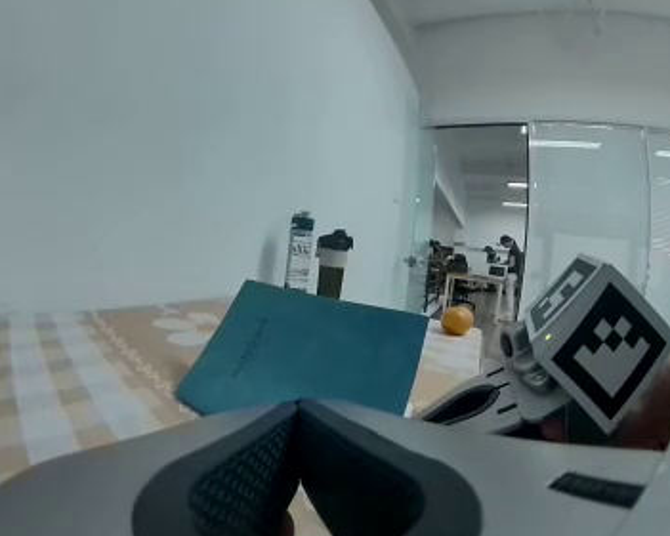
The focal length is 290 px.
Operator: So how far away from us is the spot at [344, 184] in this picture in m?
Robot: 1.266
Operator: How far is the spot at [275, 487] located from the spot at [495, 433] in m?
Robot: 0.131
Operator: Pick the farther one: the spot at [275, 487] or the spot at [495, 433].
Robot: spot at [495, 433]
